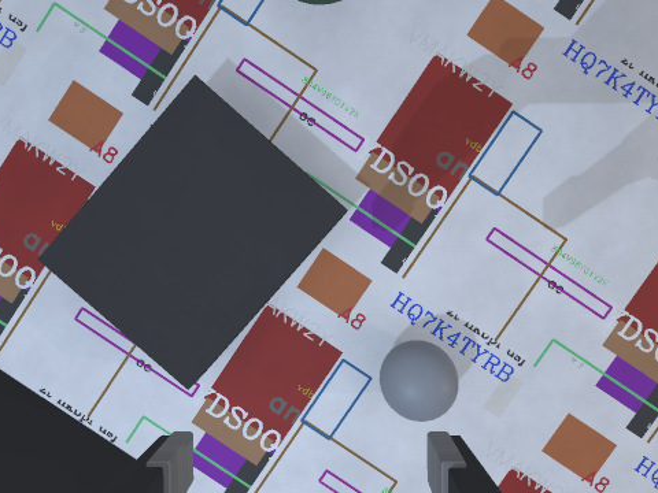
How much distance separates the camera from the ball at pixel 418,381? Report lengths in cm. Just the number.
25.5
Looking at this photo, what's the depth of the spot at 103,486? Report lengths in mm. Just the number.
661
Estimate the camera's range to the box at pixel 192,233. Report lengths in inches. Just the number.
10.7
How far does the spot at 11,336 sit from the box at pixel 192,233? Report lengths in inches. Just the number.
7.1
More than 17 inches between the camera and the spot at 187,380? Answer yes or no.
No
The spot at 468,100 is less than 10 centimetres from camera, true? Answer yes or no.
No
